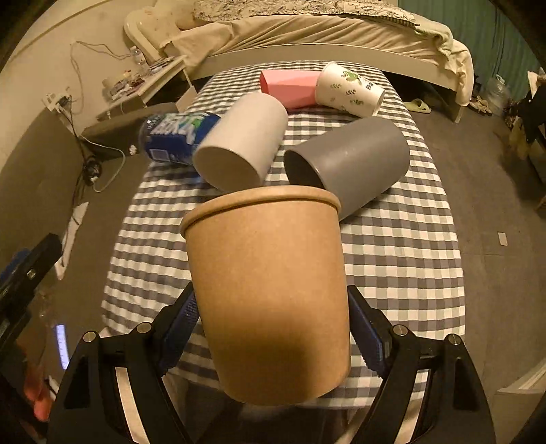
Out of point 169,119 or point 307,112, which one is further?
point 307,112

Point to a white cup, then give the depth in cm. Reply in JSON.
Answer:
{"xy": [238, 150], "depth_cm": 15.9}

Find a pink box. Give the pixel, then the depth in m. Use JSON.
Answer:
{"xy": [290, 85], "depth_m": 0.225}

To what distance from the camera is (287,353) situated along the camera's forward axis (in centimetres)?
6.6

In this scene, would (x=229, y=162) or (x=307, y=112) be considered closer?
(x=229, y=162)

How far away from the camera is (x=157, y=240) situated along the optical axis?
207mm

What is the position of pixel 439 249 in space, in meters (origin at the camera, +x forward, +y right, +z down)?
(0.155, 0.160, 0.020)

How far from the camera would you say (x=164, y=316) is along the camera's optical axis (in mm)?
74

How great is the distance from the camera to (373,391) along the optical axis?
11.5cm

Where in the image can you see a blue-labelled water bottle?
(177, 136)

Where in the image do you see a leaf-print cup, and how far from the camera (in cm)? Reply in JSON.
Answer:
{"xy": [347, 91], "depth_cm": 20.9}

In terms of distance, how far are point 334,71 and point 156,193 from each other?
279 millimetres

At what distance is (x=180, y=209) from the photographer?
221 mm

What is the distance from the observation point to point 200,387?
0.137 meters

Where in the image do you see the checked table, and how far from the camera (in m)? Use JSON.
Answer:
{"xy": [409, 256], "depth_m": 0.159}

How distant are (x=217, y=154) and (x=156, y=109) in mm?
606

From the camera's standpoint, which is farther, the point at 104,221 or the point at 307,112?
the point at 104,221

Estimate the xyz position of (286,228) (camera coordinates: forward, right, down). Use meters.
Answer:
(0.074, 0.005, 0.000)

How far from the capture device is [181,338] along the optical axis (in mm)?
76

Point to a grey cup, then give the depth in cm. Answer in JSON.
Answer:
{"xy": [355, 164], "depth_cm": 13.7}

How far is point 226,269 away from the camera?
71 mm

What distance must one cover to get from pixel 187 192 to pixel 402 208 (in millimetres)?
235

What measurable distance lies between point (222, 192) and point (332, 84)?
0.193 m
